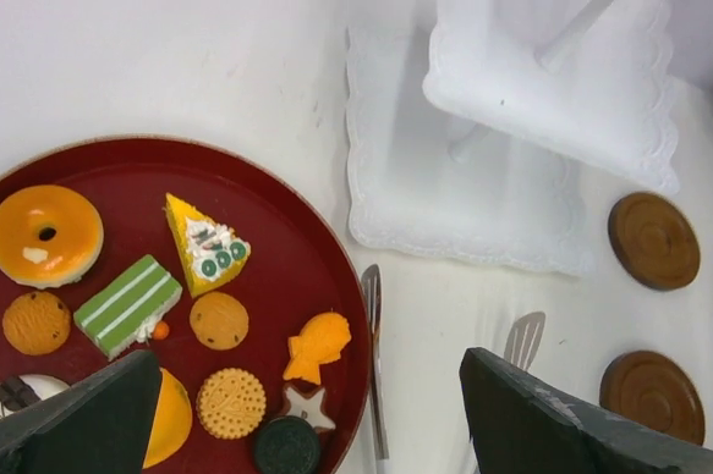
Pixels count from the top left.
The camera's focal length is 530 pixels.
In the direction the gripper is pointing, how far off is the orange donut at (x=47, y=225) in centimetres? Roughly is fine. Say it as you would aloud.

Eighteen centimetres

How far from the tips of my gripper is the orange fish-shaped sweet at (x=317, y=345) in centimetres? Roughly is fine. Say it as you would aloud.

Twenty-four centimetres

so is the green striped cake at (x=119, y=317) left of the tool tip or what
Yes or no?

Yes

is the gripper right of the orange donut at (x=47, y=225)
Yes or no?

Yes

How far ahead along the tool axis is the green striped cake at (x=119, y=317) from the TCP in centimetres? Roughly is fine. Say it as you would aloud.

Thirteen centimetres

